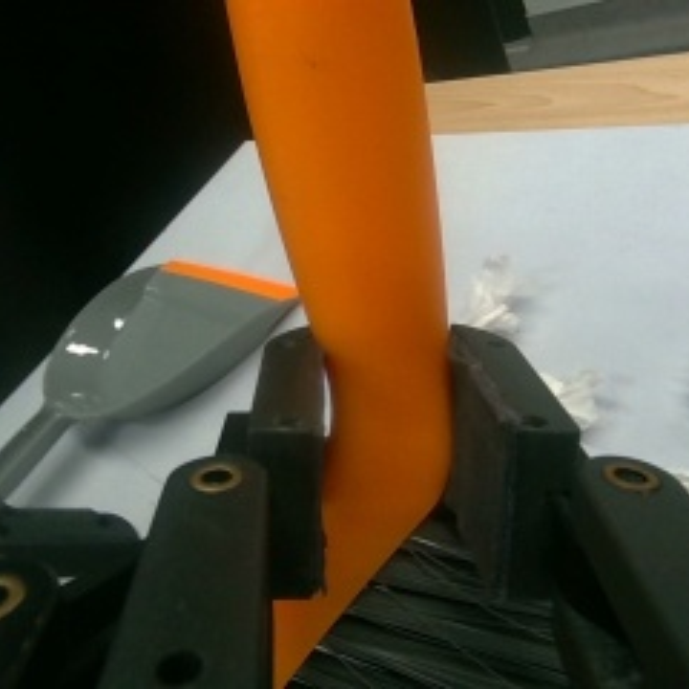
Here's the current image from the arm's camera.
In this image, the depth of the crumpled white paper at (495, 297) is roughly 28.2 cm.
